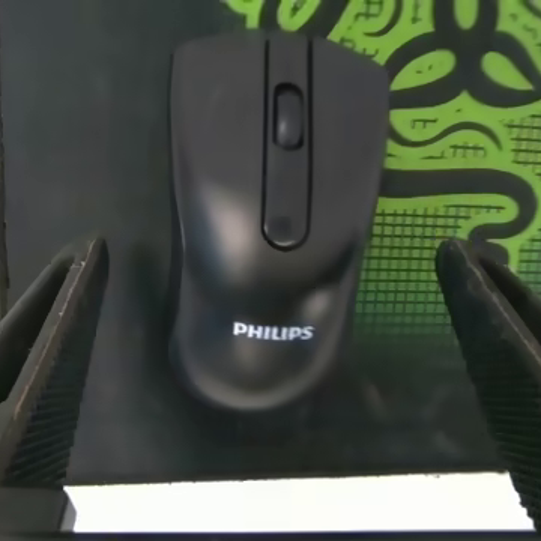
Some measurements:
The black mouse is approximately 5 centimeters in width.
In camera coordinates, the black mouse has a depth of 12 centimeters.
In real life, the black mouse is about 10 centimeters long.
